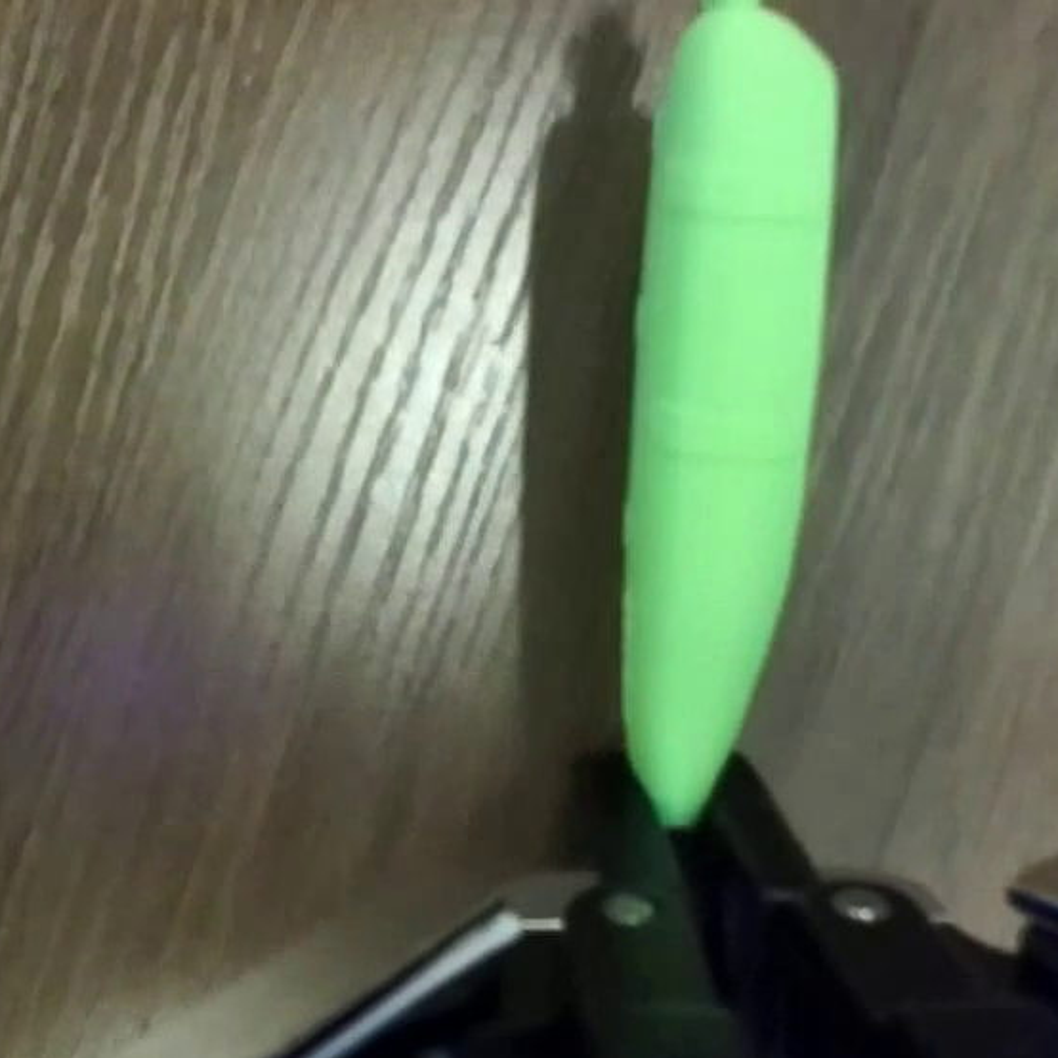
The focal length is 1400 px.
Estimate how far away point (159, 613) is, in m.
0.158
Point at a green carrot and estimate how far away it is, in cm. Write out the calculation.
Pixel: (730, 363)
Edge pixels: (633, 408), (812, 421)
Apparent span = sqrt((812 - 633)^2 + (421 - 408)^2) = 179 px
True span: about 1.9 cm
Depth = focal length * true span / apparent span = 1400 * 1.9 / 179 = 14.9 cm
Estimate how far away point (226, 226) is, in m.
0.157
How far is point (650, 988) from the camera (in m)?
0.109
